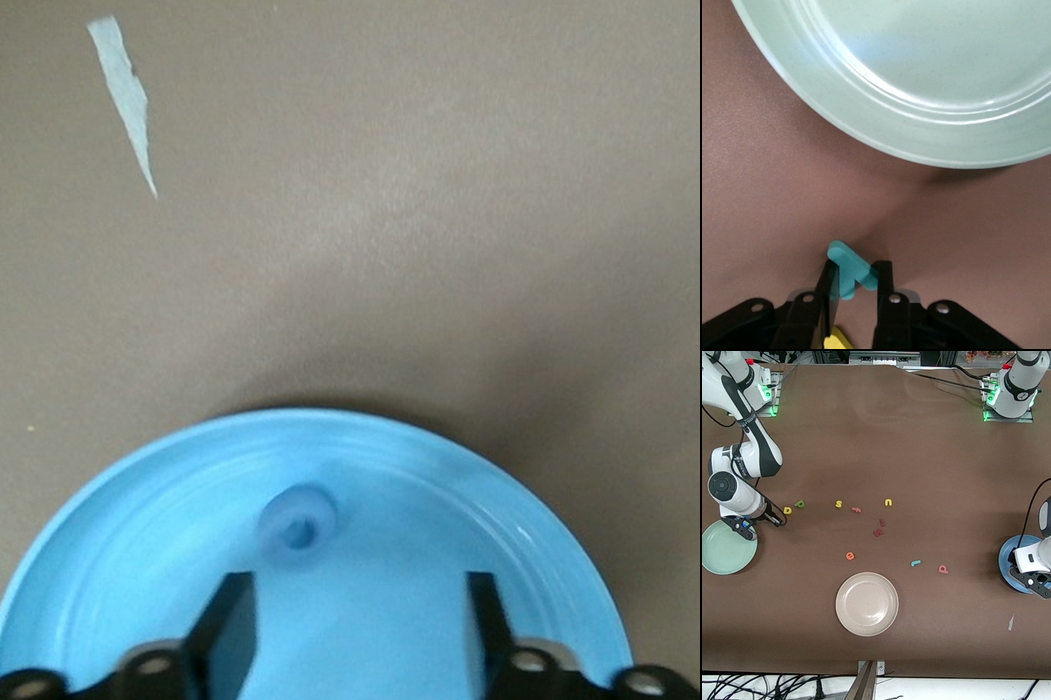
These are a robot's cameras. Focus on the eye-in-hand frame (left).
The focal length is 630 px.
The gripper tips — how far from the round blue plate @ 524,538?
approx. 56 millimeters
